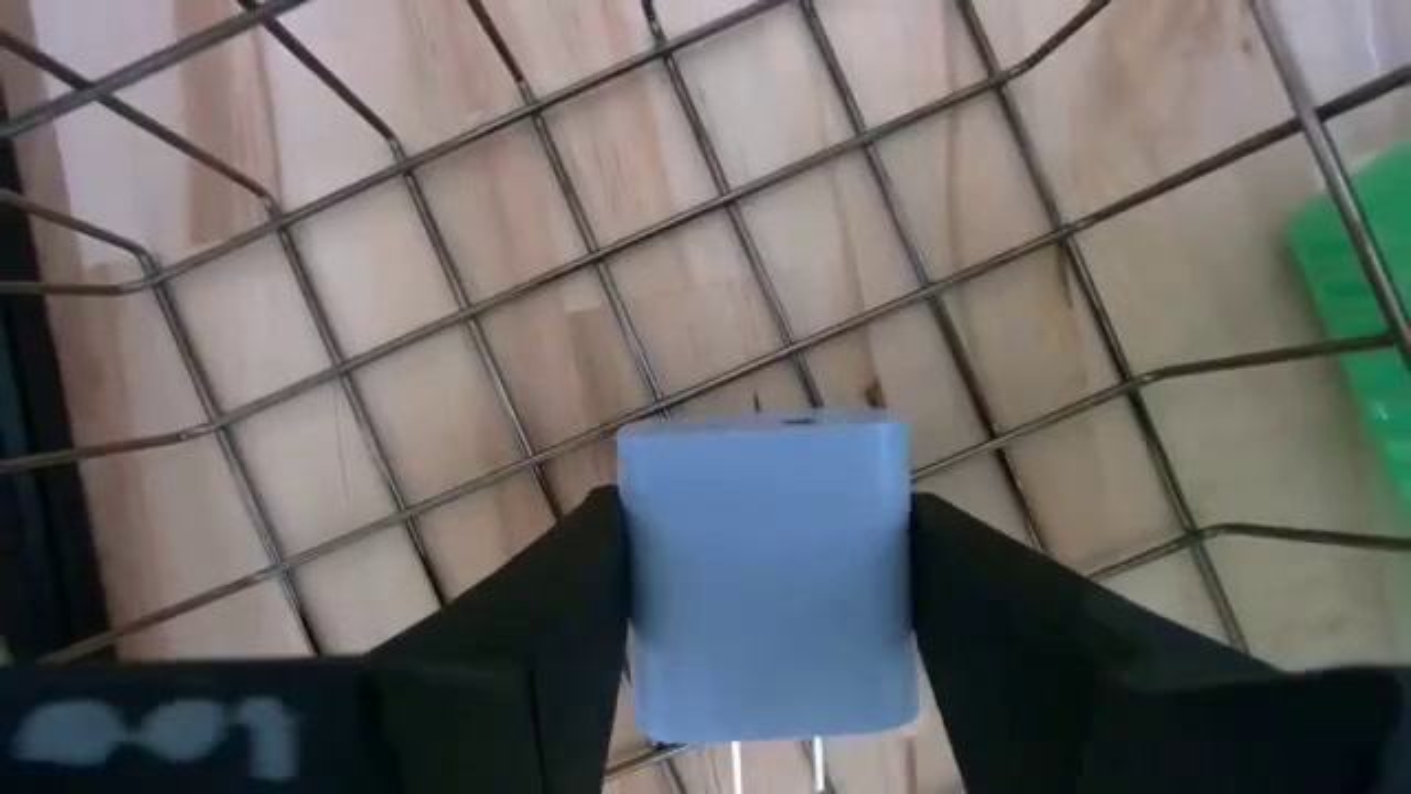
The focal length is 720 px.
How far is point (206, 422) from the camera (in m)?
0.13
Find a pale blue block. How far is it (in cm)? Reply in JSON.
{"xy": [768, 561], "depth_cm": 9.5}
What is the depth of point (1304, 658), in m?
0.12
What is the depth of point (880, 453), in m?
0.09
